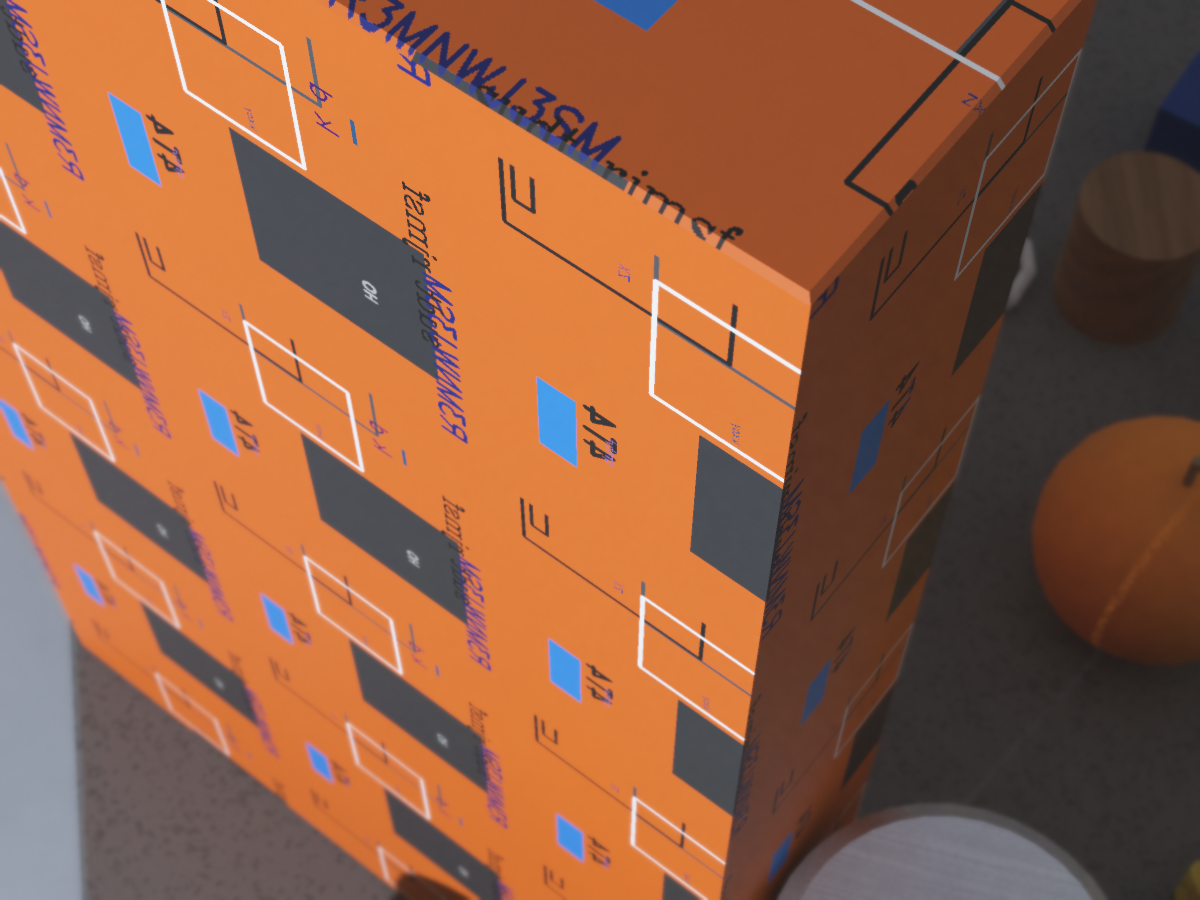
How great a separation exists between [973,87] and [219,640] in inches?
10.37

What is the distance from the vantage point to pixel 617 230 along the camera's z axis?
0.681ft

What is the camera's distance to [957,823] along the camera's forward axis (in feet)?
1.227

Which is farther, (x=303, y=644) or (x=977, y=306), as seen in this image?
(x=303, y=644)

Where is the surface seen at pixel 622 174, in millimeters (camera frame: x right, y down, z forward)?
(2, -27, 201)

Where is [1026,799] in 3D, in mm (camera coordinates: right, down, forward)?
(103, 85, 506)

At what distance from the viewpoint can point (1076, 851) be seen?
1.637ft

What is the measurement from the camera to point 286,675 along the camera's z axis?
1.366 feet

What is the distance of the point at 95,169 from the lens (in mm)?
287

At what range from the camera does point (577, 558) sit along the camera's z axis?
0.275 m

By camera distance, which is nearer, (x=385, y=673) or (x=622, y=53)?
(x=622, y=53)

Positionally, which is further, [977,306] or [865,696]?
[865,696]

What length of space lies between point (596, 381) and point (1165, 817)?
31.7 centimetres

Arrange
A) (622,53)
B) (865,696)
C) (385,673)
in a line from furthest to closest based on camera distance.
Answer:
1. (385,673)
2. (865,696)
3. (622,53)

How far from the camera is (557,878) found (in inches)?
15.48

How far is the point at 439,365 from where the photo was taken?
259 millimetres

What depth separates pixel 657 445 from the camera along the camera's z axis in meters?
0.236

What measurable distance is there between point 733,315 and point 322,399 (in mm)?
103

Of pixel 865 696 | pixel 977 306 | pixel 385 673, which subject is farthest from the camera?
pixel 385 673

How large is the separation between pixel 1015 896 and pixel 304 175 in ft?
0.645

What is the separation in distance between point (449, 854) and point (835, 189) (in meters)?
0.264

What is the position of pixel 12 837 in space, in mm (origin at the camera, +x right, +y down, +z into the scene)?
(-365, 241, 1297)

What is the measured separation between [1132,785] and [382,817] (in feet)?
0.609
